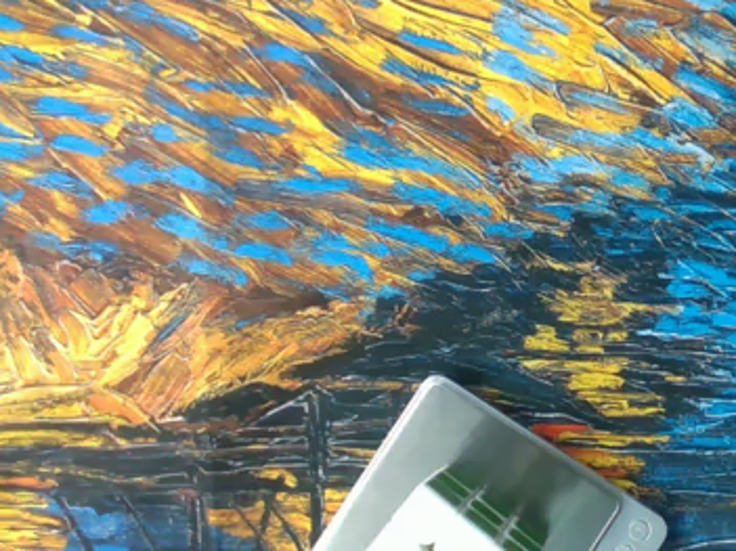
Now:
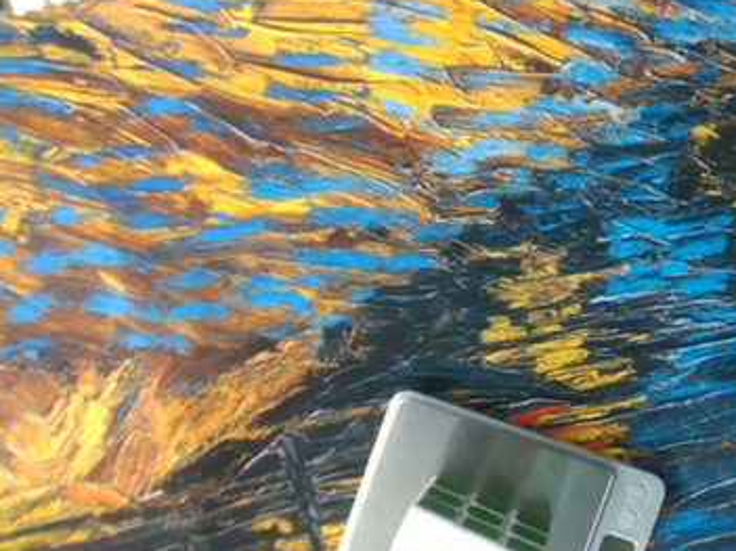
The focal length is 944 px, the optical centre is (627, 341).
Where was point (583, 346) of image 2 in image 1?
[620, 374]
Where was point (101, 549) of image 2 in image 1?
[109, 461]
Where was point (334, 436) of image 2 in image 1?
[360, 404]
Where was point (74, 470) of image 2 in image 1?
[105, 377]
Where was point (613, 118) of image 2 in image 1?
[702, 163]
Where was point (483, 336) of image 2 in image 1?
[526, 341]
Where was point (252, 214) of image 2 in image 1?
[339, 175]
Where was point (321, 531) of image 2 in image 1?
[324, 493]
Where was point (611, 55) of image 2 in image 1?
[714, 105]
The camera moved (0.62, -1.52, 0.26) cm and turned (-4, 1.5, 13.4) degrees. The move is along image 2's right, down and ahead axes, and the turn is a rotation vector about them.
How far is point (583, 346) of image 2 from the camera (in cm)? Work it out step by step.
Match in image 1: (620, 374)
Lens distortion: small
With the camera's turn undone = (620, 374) rotated by (4, -1.5, -13.4) degrees = (596, 312)
Parallax in y = 312 - 346 = -34 px
Pixels from centre = 312 - 341 = -29 px
Depth = (focal length × move down - pixels from centre × move ahead) / parallax = (944 × (-1.52) - (-29) × 0.26) / (-34) = (-1434.88 - (-7.54)) / (-34) = -1427.34 / (-34) = 42.0 cm
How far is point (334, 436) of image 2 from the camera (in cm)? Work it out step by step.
Match in image 1: (360, 404)
Lens distortion: small
With the camera's turn undone = (360, 404) rotated by (4, -1.5, -13.4) degrees = (349, 402)
Parallax in y = 402 - 436 = -34 px
Pixels from centre = 402 - 341 = 61 px
Depth = (focal length × move down - pixels from centre × move ahead) / parallax = (944 × (-1.52) - 61 × 0.26) / (-34) = (-1434.88 - 15.86) / (-34) = -1450.74 / (-34) = 42.7 cm
